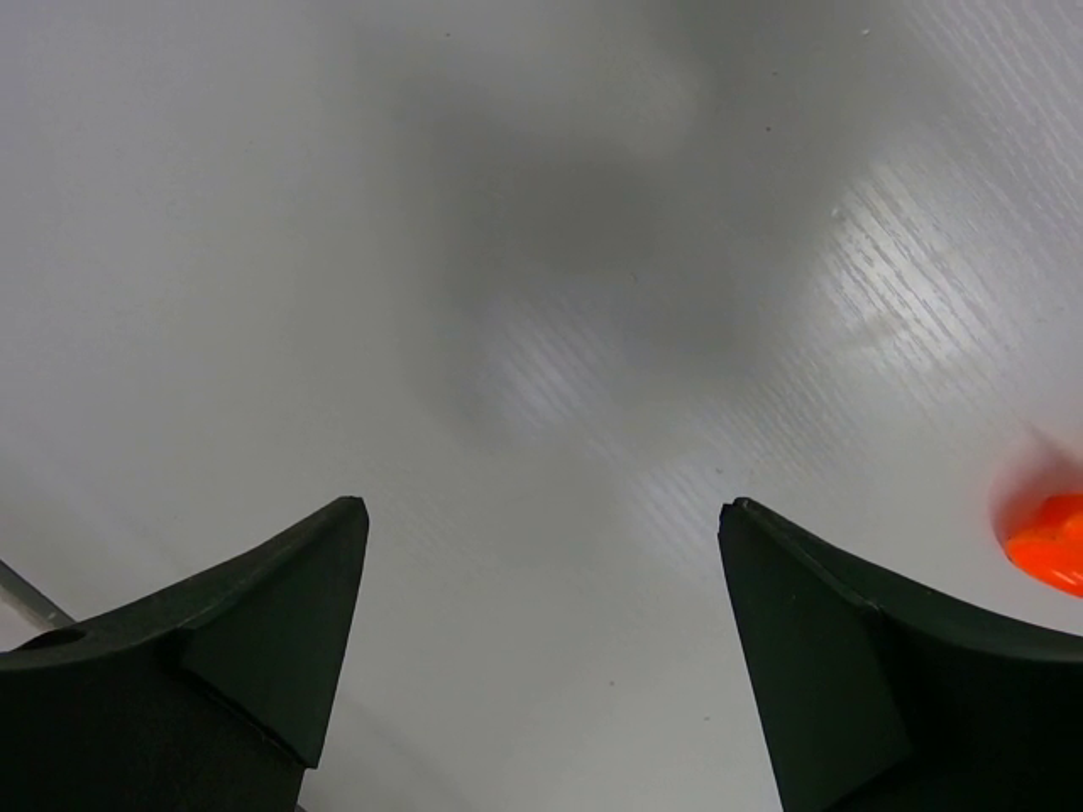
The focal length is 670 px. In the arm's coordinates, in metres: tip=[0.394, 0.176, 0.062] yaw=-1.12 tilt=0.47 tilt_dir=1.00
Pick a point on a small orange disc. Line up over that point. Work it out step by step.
Small orange disc: pixel (1046, 548)
Spot straight below the gripper: (603, 379)
Offset right in the image ≈ 0.134 m
Offset up in the image ≈ -0.035 m
Image right, in the arm's axes = (cos(yaw), sin(yaw)) = (cos(-1.12), sin(-1.12)) = (0.436, -0.900)
Image up, in the arm's axes = (-sin(yaw), cos(yaw)) = (0.900, 0.436)
Move = offset right × image right + offset up × image up = 0.134 × (0.436, -0.900) + (-0.035) × (0.900, 0.436) = (0.027, -0.136) m
Goal = tip + move = (0.394, 0.176) + (0.027, -0.136) = (0.421, 0.040) m
Length of the move = √(0.027² + (-0.136)²) = 0.139 m
Already lined up (within 0.02 m)? 0.139 ≥ 0.02, so no
